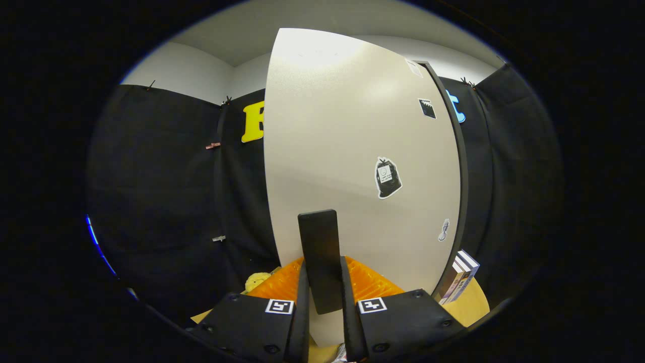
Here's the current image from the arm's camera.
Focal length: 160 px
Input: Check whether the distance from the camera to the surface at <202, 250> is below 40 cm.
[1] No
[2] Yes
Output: 1
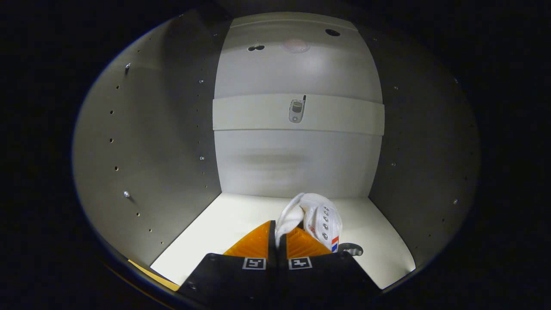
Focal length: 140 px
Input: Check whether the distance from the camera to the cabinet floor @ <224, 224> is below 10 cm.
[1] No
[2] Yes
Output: 1
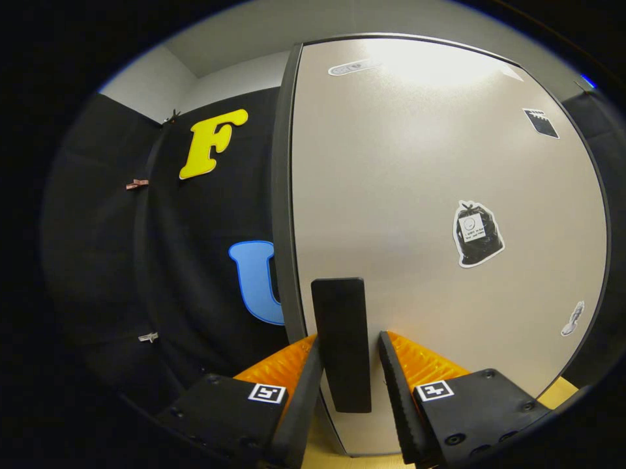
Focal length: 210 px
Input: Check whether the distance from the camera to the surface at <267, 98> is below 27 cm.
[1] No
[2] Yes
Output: 1
